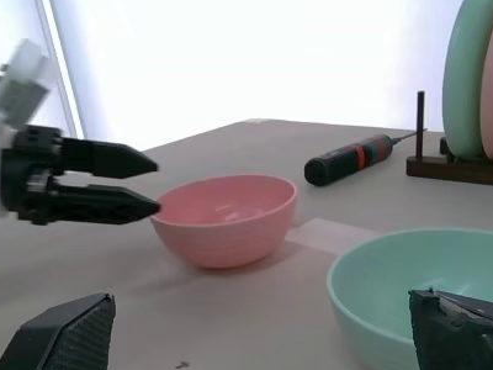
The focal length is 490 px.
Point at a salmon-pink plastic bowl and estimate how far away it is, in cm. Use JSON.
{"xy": [227, 233], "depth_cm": 36.1}
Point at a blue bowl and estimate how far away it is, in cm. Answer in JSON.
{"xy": [487, 264], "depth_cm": 30.1}
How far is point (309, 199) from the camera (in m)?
0.556
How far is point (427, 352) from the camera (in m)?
0.092
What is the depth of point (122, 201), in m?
0.351
